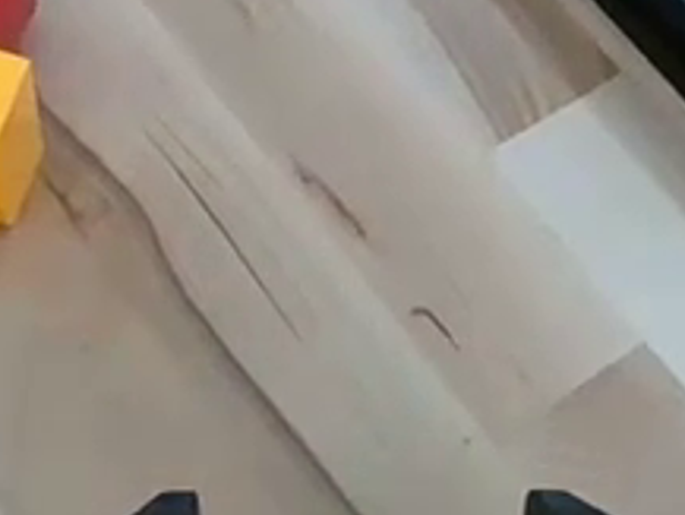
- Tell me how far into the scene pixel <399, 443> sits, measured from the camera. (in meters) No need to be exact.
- I'd say 0.20 meters.
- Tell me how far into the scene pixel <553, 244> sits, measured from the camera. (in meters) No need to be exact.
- I'd say 0.23 meters.
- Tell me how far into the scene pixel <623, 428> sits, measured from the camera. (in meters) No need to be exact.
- I'd say 0.21 meters.
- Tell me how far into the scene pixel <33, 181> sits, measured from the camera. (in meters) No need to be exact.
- I'd say 0.22 meters.
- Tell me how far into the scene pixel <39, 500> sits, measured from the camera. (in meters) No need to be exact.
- I'd say 0.19 meters.
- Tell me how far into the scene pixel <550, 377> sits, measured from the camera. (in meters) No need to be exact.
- I'd say 0.22 meters.
